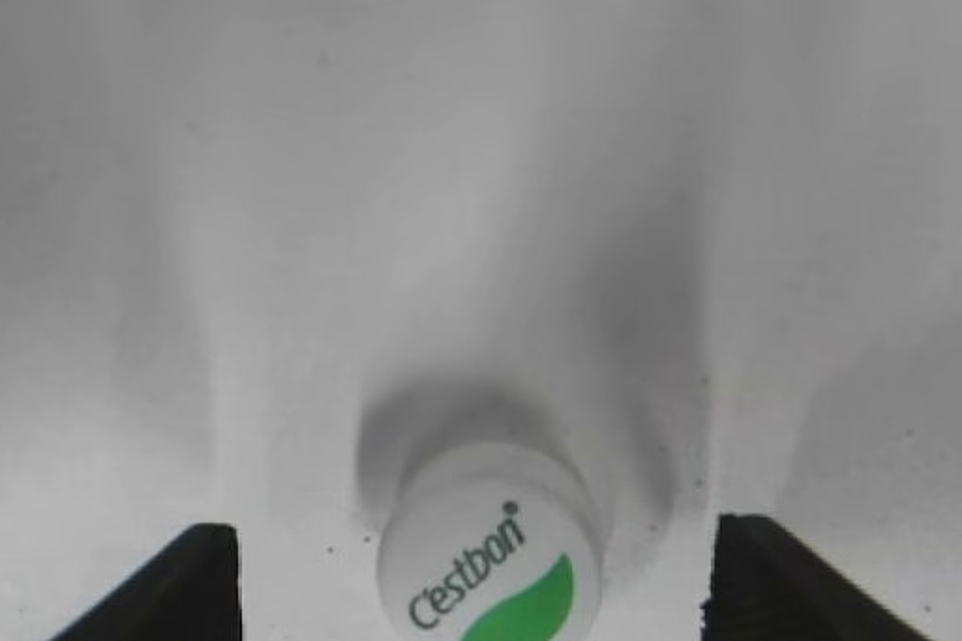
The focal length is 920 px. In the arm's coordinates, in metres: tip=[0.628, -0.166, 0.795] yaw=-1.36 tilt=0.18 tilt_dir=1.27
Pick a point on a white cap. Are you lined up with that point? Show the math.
White cap: pixel (488, 559)
Going straight down, the gripper lands at: (477, 587)
Gap right in the image ~ 0.001 m
Gap up in the image ~ 0.007 m
Image right, in the arm's axes = (cos(yaw), sin(yaw)) = (cos(-1.36), sin(-1.36)) = (0.209, -0.978)
Image up, in the arm's axes = (-sin(yaw), cos(yaw)) = (0.978, 0.209)
Move = gap right * image right + gap up * image up = 0.001 * (0.209, -0.978) + 0.007 * (0.978, 0.209) = (0.007, 0.000) m
Target = tip + move = (0.628, -0.166) + (0.007, 0.000) = (0.635, -0.166) m
Length of the move = sqrt(0.007**2 + 0.000**2) = 0.007 m
Lined up (within 0.02 m)? 0.007 < 0.02, so yes
